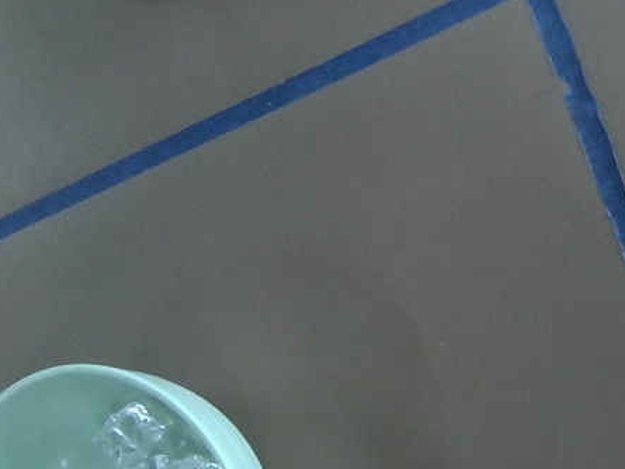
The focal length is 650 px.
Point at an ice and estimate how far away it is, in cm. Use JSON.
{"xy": [128, 436], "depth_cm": 27.1}
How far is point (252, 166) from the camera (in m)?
0.276
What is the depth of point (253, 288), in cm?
27.4
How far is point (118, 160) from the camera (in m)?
0.296
